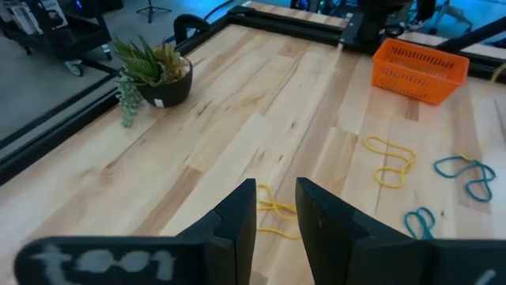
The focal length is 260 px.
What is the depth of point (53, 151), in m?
0.373
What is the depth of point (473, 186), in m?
0.347
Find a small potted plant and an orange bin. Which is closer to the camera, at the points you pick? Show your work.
Small potted plant: at (156, 70), depth ≈ 39.0 cm
Orange bin: at (435, 79), depth ≈ 43.9 cm
Comparison: 39.0 < 43.9
Closer: small potted plant
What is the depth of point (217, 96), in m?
0.476
